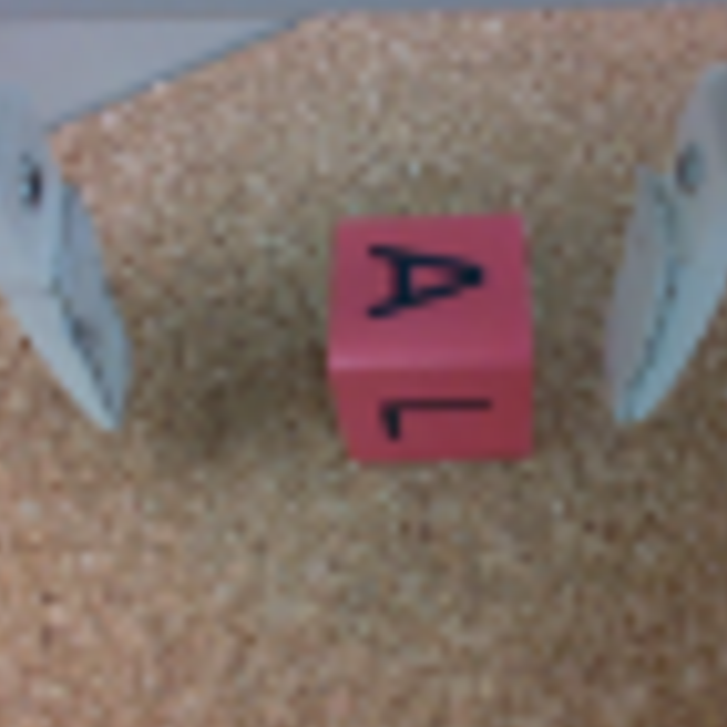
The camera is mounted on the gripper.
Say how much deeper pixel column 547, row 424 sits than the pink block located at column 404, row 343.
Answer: 3.1cm
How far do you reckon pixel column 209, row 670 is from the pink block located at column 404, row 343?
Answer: 6.7cm
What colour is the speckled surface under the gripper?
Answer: The speckled surface is tan-brown.
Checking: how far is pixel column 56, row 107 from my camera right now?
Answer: 28.4cm
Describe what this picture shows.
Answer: A pinkish-red cube marked with the dark letters A and L sits on a speckled tan surface between two pale gripper fingers.
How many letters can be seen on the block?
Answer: Two letters can be seen on the block.
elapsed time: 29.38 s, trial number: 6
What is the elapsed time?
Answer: The elapsed time is 29.38 s.
